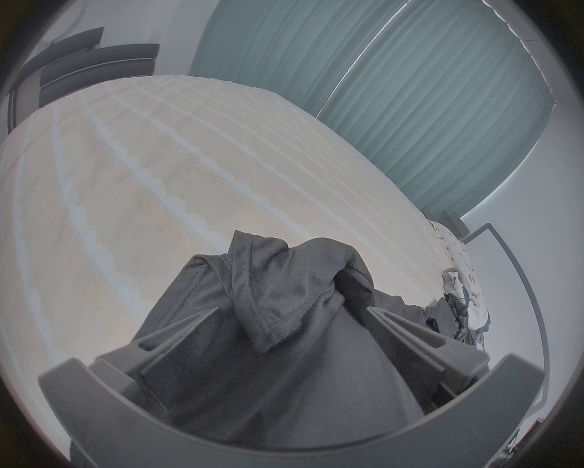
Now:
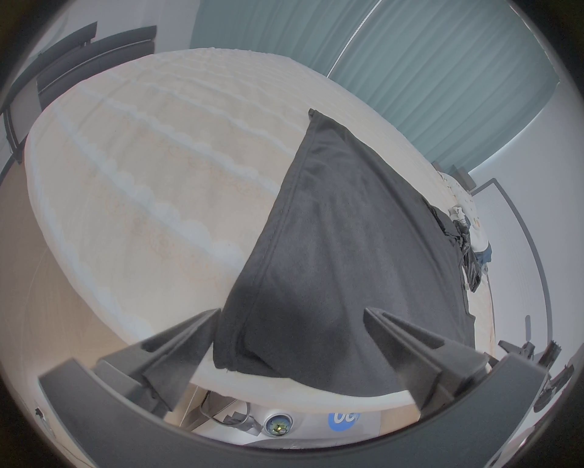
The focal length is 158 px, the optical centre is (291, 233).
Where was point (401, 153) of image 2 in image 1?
[388, 211]
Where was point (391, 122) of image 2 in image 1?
[380, 167]
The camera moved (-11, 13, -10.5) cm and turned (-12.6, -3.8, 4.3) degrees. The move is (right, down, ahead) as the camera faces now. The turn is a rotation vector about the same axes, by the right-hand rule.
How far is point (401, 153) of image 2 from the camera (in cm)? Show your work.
Match in image 1: (388, 211)
Lens distortion: too large to triangulate
Depth ~ 49.6 cm
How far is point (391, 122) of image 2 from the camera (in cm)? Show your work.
Match in image 1: (380, 167)
Lens distortion: too large to triangulate
Depth ~ 109.9 cm
